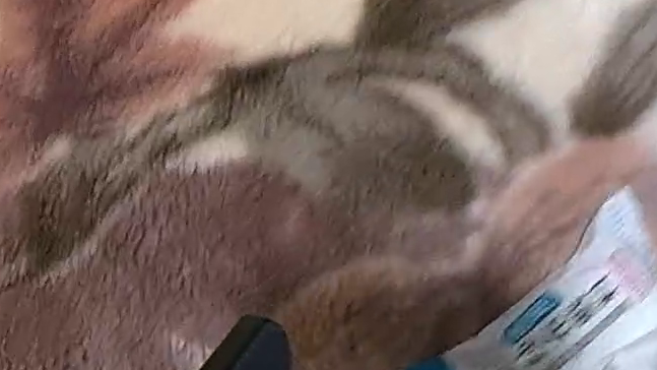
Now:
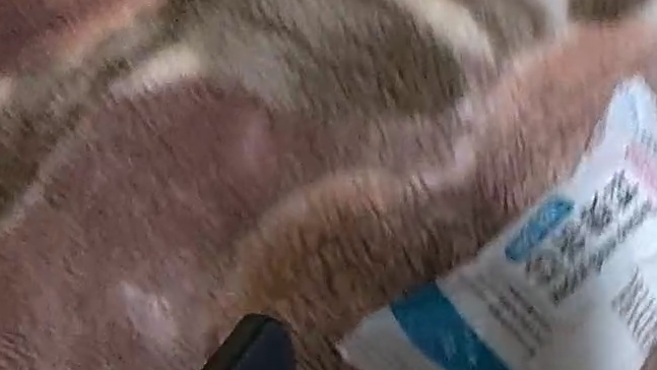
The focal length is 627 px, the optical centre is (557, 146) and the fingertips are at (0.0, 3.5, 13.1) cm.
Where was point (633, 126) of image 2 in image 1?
[618, 232]
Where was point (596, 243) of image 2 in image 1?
[579, 332]
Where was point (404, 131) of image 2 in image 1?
[423, 225]
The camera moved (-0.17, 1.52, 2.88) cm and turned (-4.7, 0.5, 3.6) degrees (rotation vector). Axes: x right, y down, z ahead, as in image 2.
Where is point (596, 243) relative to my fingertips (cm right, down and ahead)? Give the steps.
Match in image 1: (579, 332)
Lens distortion: too large to triangulate
Depth by eye ≈ 13.8 cm
Right of the camera = (x - centre x) · depth / focal length = (596 - 557) · 13.8 / 627 = 0.9 cm
Down from the camera = (y - centre y) · depth / focal length = (243 - 146) · 13.8 / 627 = 2.1 cm
From the fingertips = (right, down, depth) - fingertips = (0.9, 2.1, 13.8) - (0.0, 3.5, 13.1) = (0.9, -1.4, 0.7) cm
Between the fingers? maybe
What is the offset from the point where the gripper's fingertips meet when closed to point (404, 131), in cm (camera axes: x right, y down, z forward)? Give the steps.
Match in image 1: (423, 225)
Lens distortion: small
Corrected for the turn = (423, 225) rotated by (4.7, -0.5, -3.6) degrees = (422, 182)
Disparity in y = 182 - 131 = 51 px
Pixels from centre = 182 - 146 = 36 px
Depth = (focal length · move down - pixels from centre · move ahead) / disparity = (627 · 1.52 - 36 · 2.88) / 51 = (953.04 - 103.68) / 51 = 849.36 / 51 = 16.7 cm
Right of the camera = (x - centre x) · depth / focal length = (404 - 557) · 16.7 / 627 = -4.1 cm
Down from the camera = (y - centre y) · depth / focal length = (131 - 146) · 16.7 / 627 = -0.4 cm
From the fingertips = (right, down, depth) - fingertips = (-4.1, -0.4, 16.7) - (0.0, 3.5, 13.1) = (-4.1, -3.9, 3.6) cm
Between the fingers? no
